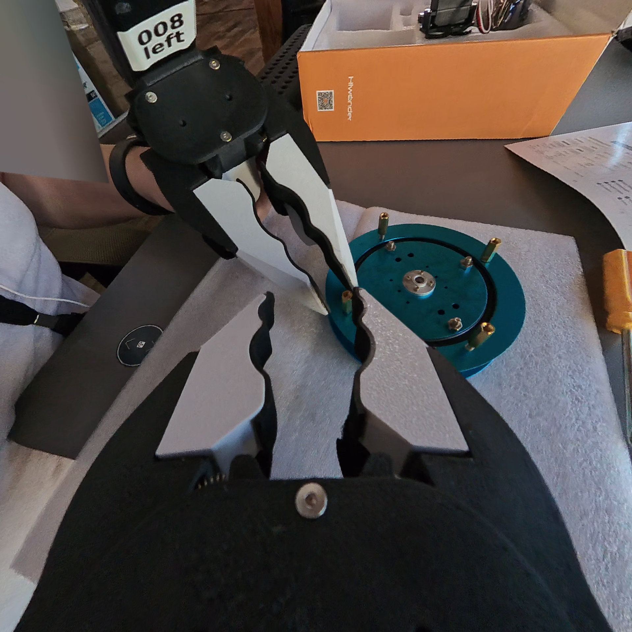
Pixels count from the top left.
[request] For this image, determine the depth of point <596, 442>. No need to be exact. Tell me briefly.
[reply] About 5 in.
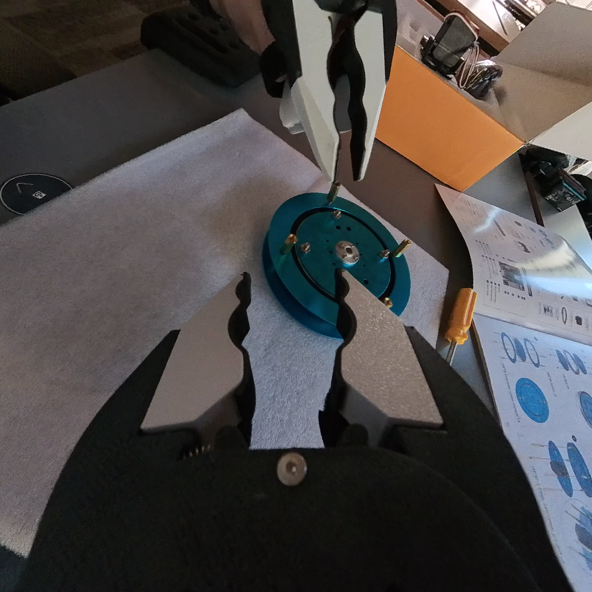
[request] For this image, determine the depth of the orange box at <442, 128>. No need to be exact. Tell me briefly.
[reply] About 12 in.
